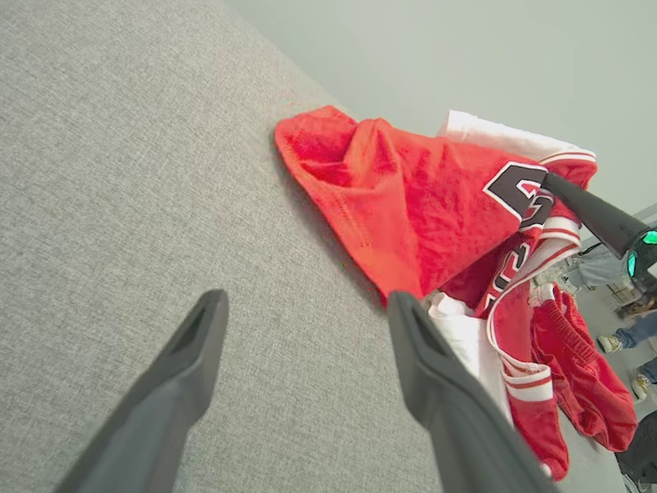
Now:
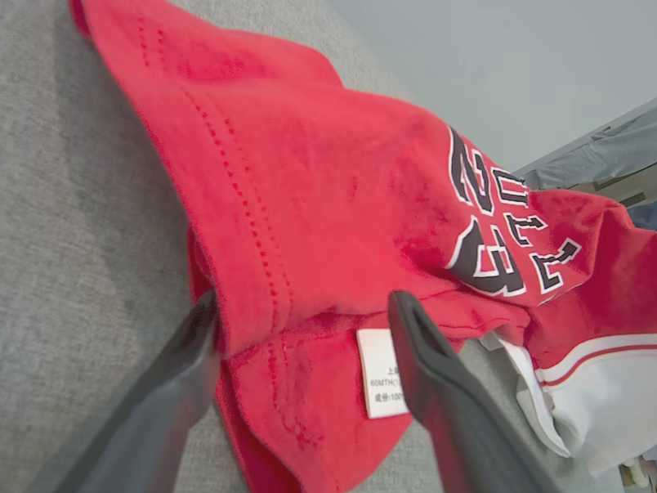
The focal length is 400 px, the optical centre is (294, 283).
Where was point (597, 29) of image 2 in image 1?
[605, 145]
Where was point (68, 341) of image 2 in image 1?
[232, 276]
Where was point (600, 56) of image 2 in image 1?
[612, 167]
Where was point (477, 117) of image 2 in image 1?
hidden
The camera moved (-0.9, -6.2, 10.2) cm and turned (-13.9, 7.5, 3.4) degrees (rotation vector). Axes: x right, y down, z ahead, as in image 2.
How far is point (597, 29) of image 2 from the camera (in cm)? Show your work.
Same point in image 1: (605, 145)
Lens distortion: too large to triangulate
Depth by eye ≈ 55.8 cm
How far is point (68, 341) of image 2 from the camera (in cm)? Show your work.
Same point in image 1: (232, 276)
Lens distortion: small
Without the rotation = (232, 276) rotated by (13.9, -7.5, -3.4) degrees = (170, 180)
Shift in y = 180 - 341 = -161 px
Pixels from centre = 180 - 283 = -103 px
Depth = (focal length · move down - pixels from centre · move ahead) / shift = (400 · (-6.2) - (-103) · 10.2) / (-161) = (-2480 - (-1050.6)) / (-161) = -1429.4 / (-161) = 8.9 cm
